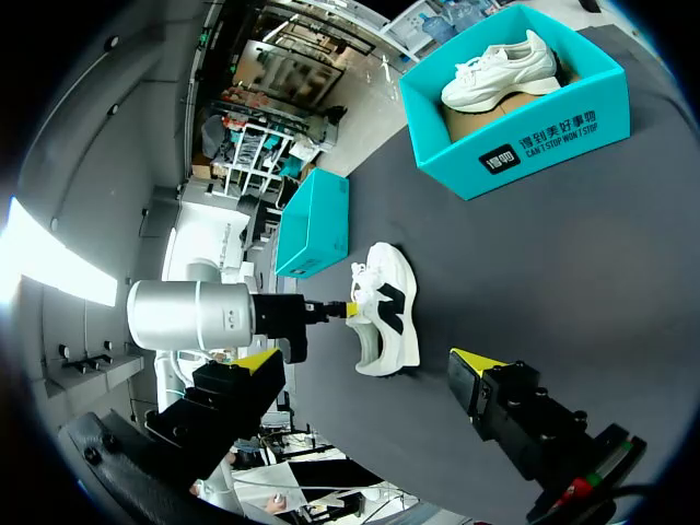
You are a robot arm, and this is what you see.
Prompt: Does pixel [296, 166] lie beyond 2 m of the camera?
(1) Yes (2) No
Response: (1) Yes

Prompt: Does pixel [195, 139] lie beyond 7 m of the camera?
(1) No (2) Yes
Response: (1) No

Prompt: Does pixel [221, 189] lie beyond 7 m of the camera?
(1) No (2) Yes
Response: (1) No

Prompt: Does pixel [314, 357] lie beyond 1 m of the camera?
(1) No (2) Yes
Response: (1) No

Prompt: Does pixel [316, 190] lie beyond 1.2 m of the camera?
(1) Yes (2) No
Response: (2) No

Prompt: Does pixel [401, 129] lie beyond 0.3 m of the camera?
(1) No (2) Yes
Response: (2) Yes

Prompt: Is the separation between pixel [234, 167] and the camera under 7.2 m?
(1) Yes (2) No
Response: (1) Yes

Prompt: Distance between pixel [401, 129] and pixel [314, 357] please
(1) 1.21 m (2) 0.84 m
Response: (2) 0.84 m

